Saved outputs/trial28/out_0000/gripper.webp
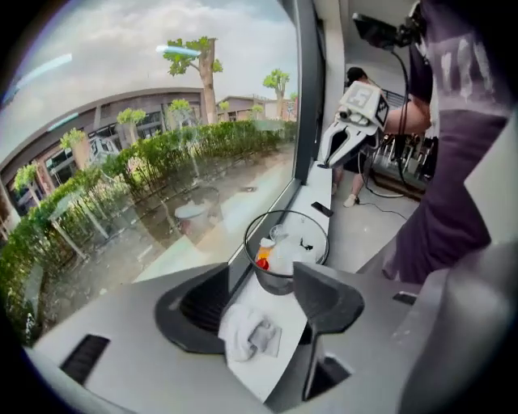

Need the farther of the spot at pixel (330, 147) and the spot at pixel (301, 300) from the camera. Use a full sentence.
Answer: Of the two, the spot at pixel (330, 147) and the spot at pixel (301, 300), the farther is the spot at pixel (330, 147).
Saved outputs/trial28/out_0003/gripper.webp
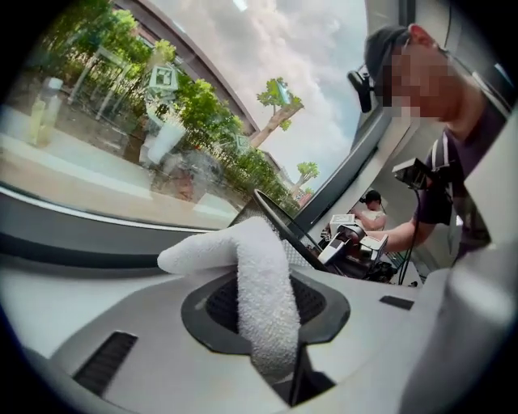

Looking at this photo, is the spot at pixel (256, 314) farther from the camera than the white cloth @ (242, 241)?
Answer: no
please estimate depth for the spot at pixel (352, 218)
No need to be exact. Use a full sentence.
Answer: The estimated depth of the spot at pixel (352, 218) from the camera is 283 mm.
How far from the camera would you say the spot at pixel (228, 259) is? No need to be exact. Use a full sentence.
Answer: The z-distance from the camera to the spot at pixel (228, 259) is 95 mm.
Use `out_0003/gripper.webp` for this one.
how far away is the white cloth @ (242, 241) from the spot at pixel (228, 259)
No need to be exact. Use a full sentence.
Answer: distance from the spot at pixel (228, 259) to the white cloth @ (242, 241) is roughly 21 mm
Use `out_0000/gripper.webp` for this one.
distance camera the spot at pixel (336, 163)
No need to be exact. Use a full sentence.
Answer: Measured from the camera, the spot at pixel (336, 163) is 226 mm away.
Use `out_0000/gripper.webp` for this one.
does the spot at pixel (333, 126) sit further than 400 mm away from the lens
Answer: no
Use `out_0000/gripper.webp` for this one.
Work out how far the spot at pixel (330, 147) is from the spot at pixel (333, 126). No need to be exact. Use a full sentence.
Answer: The direct distance between the spot at pixel (330, 147) and the spot at pixel (333, 126) works out to 57 mm.
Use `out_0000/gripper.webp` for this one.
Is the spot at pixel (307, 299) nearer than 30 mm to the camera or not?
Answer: no
